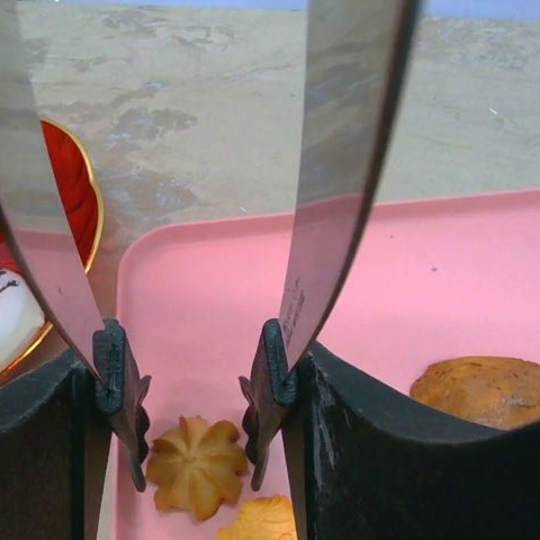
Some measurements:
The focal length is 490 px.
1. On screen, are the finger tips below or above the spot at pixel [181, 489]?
above
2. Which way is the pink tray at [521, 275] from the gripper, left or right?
right
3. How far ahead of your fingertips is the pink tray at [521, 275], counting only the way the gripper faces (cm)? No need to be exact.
8 cm
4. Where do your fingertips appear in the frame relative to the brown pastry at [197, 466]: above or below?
above
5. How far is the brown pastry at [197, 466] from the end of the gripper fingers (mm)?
89 mm
